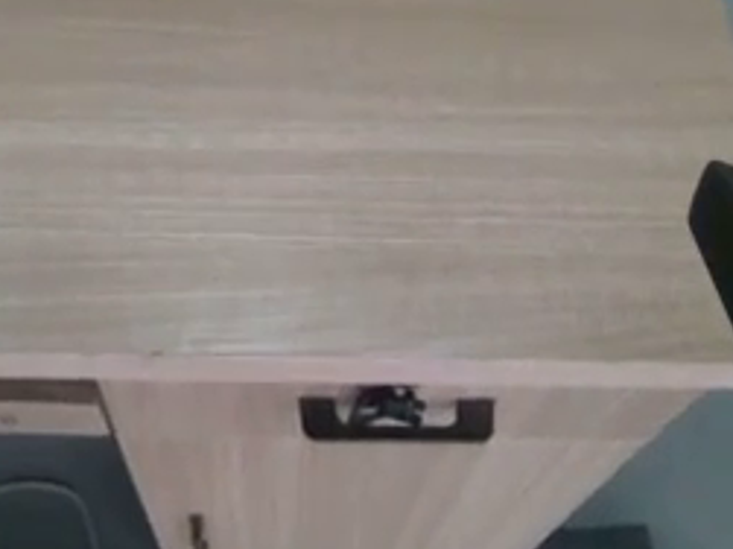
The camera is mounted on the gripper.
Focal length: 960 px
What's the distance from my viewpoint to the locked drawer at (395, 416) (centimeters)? Approx. 50.9 cm.
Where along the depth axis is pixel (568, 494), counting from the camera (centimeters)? Approx. 70.7 cm.
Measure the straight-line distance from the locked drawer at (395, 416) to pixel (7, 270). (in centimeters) Approx. 21.3 cm.
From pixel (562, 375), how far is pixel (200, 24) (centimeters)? Approx. 27.4 cm.
